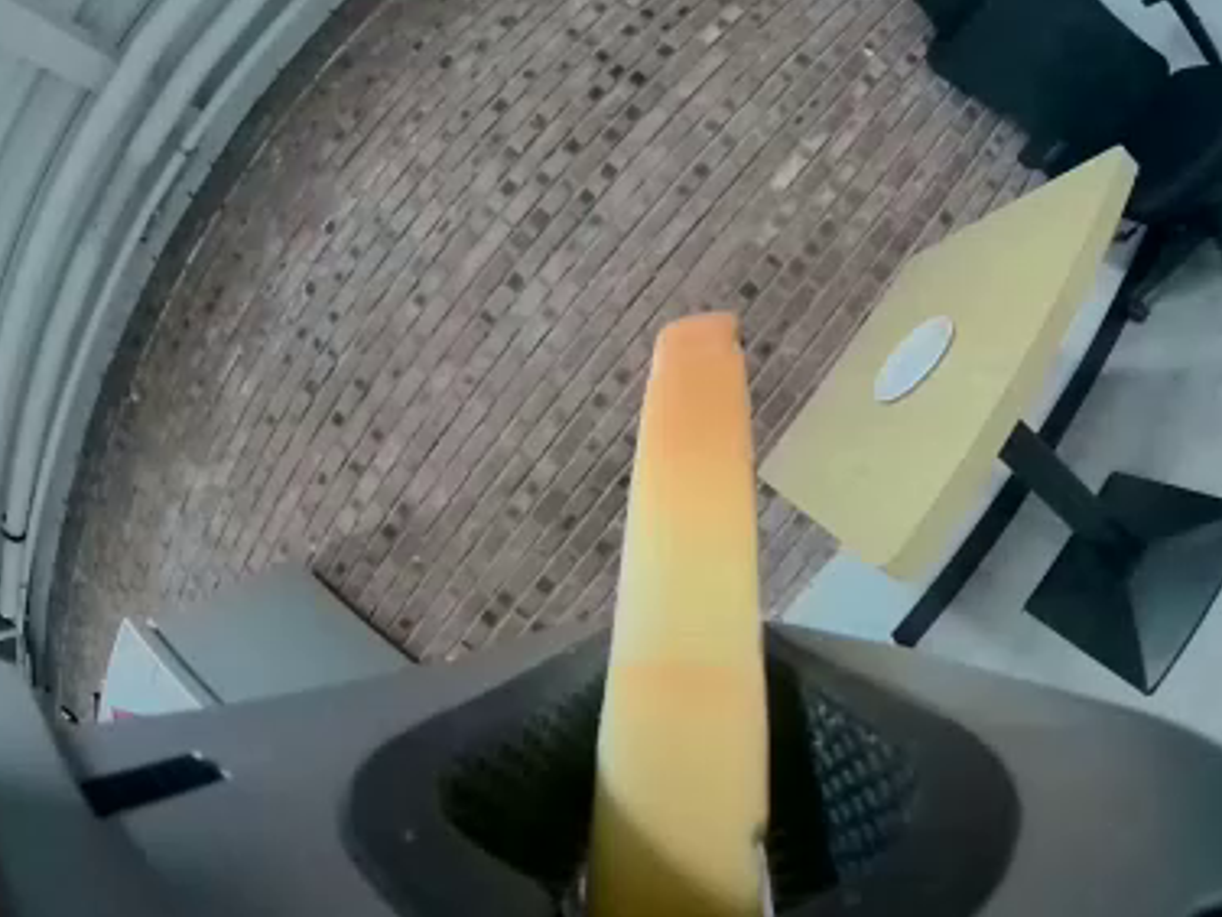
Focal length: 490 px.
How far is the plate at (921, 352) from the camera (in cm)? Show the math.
Actual span ≈ 16.3 cm
Opposite edges: (875, 397), (950, 321)
Span in pixels = √((950 − 875)² + (397 − 321)²) = 107 px
Distance = focal length × actual span / span in pixels = 490 × 16.3 / 107 = 74.6 cm
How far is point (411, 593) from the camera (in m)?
1.272
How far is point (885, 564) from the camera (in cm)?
46.5
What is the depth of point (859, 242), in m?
1.299
